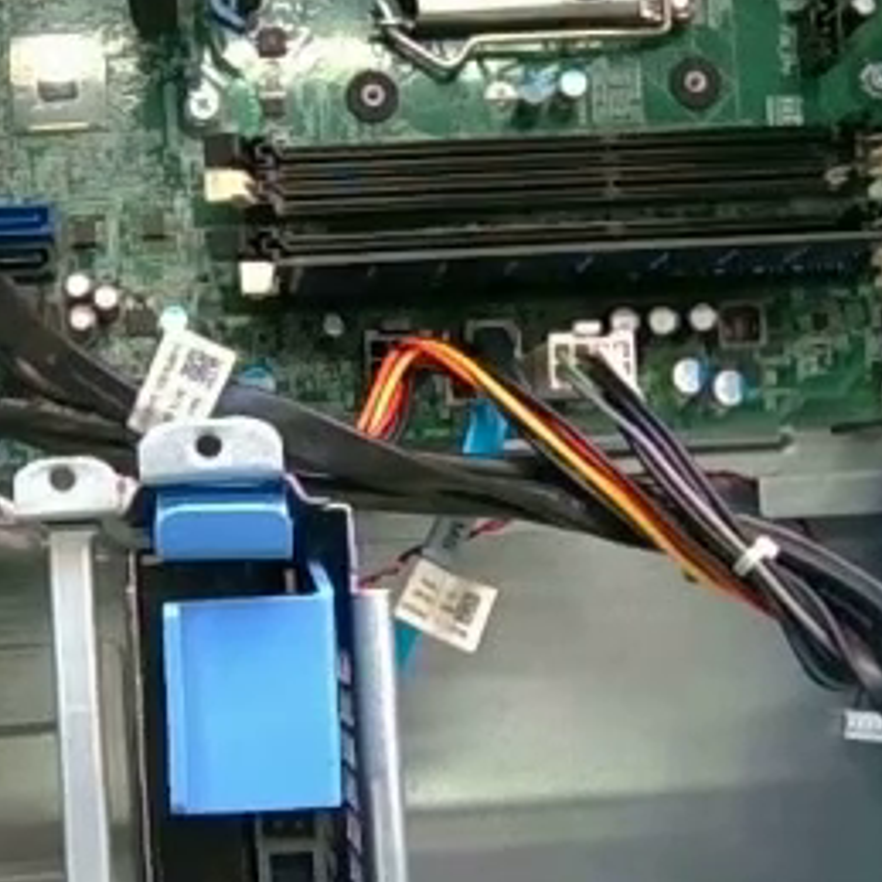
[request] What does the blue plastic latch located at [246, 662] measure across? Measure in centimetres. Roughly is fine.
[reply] ~2 centimetres.
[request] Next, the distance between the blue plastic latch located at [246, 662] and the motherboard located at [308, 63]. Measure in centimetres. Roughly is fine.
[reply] ~19 centimetres.
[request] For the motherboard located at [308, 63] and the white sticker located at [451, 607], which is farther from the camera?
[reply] The motherboard.
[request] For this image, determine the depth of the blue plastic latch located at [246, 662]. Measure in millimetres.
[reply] ~164 millimetres.
